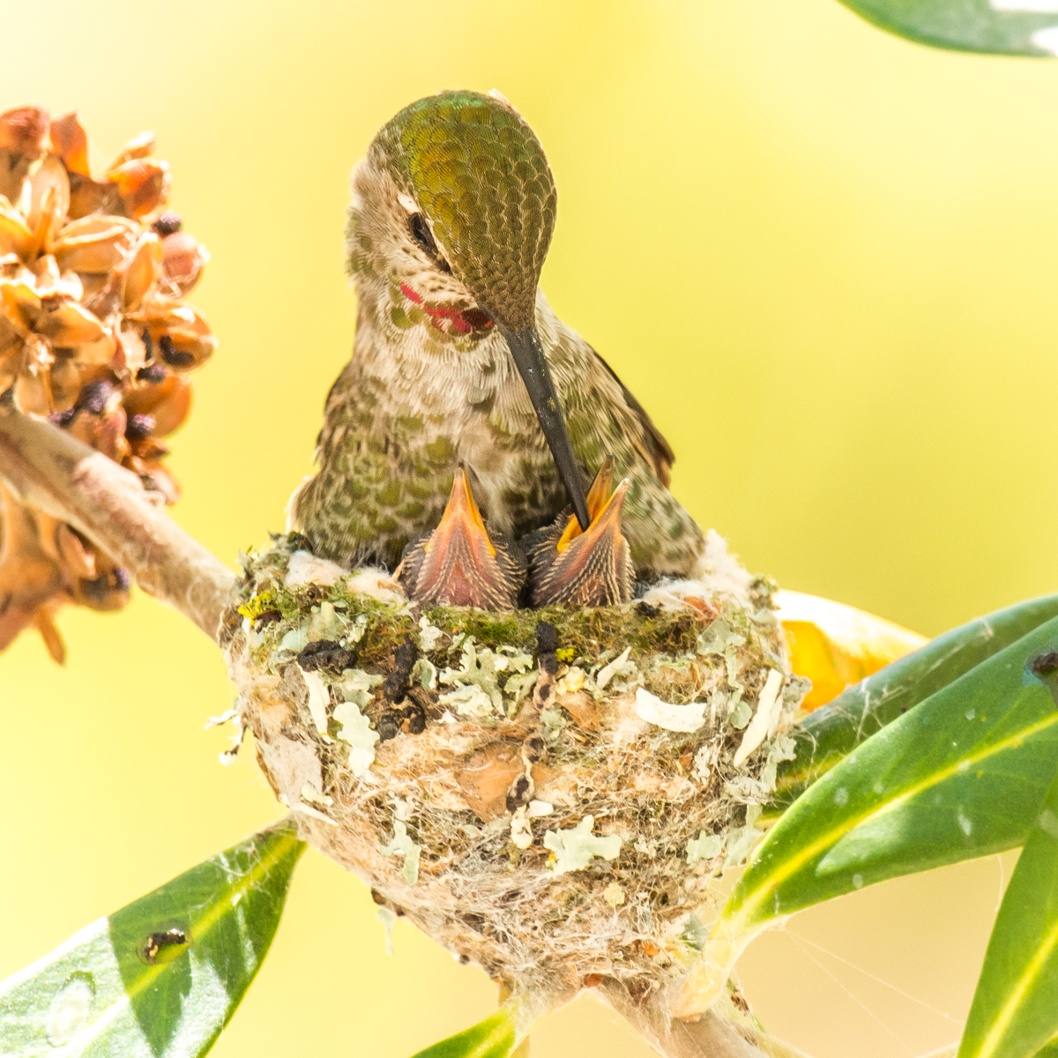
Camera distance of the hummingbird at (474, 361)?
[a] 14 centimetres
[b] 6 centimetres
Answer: [a]
